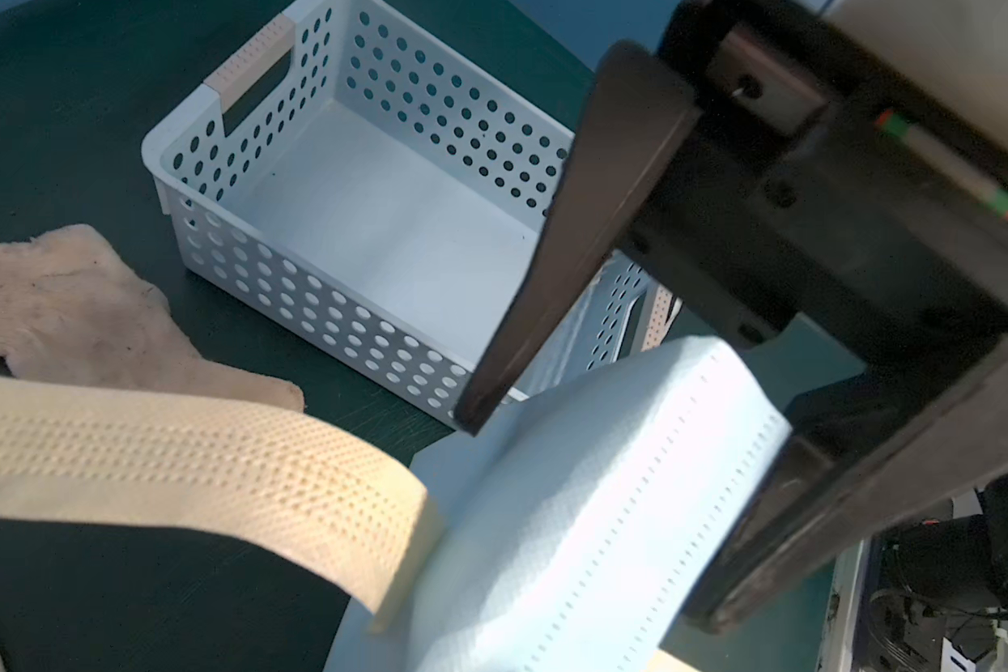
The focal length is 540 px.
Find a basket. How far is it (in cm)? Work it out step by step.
Pixel: (365, 202)
Endpoints: (274, 320), (442, 45)
Size in pixels = √((442 − 274)² + (320 − 45)²) = 322 px
Physical size ≈ 21.5 cm
Depth = focal length × physical size ÷ size in pixels = 540 × 21.5 ÷ 322 = 36.1 cm
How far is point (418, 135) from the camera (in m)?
0.424
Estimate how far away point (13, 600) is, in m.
0.251
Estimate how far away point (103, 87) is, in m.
0.361
